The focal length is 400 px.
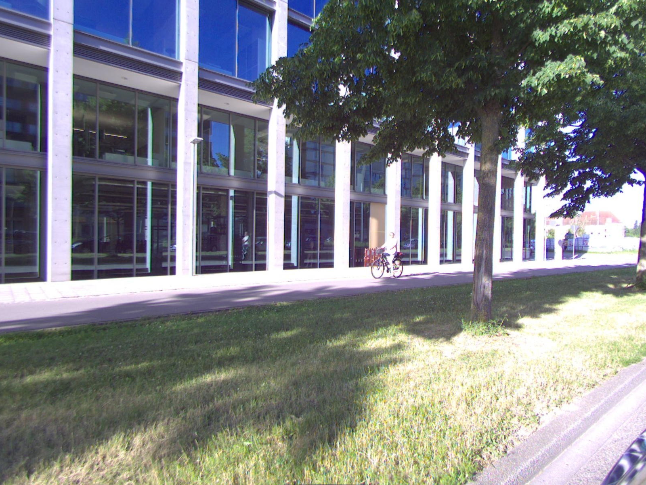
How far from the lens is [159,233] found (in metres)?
16.9

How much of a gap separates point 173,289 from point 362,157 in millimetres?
5930

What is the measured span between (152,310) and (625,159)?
53.2ft

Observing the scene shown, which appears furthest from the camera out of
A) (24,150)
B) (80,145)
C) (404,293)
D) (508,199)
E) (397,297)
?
(508,199)

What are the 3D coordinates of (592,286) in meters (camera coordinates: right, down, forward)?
(8.79, 1.37, 12.97)

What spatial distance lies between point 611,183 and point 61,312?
17.7 meters

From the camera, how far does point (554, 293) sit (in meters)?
10.9

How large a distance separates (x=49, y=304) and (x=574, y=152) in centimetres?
1582

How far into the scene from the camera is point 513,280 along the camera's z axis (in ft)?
47.2

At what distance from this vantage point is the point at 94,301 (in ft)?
28.8

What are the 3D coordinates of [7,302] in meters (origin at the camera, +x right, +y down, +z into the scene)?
(-6.57, 1.20, 8.46)

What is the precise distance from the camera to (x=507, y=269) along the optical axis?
819 inches

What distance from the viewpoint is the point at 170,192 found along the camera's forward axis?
15.7 meters

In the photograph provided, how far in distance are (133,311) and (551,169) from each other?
44.2 ft

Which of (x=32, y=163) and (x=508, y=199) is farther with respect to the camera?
(x=508, y=199)

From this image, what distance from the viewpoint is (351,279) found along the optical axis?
13.9 meters

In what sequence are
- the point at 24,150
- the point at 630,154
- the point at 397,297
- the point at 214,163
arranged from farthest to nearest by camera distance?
1. the point at 214,163
2. the point at 630,154
3. the point at 24,150
4. the point at 397,297

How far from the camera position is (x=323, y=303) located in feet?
29.2

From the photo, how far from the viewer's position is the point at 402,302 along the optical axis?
9072 millimetres

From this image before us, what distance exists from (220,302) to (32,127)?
30.2 ft

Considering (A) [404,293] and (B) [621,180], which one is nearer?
(A) [404,293]

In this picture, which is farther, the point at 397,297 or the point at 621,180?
the point at 621,180

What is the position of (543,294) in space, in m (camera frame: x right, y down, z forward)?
(5.95, 1.35, 10.73)
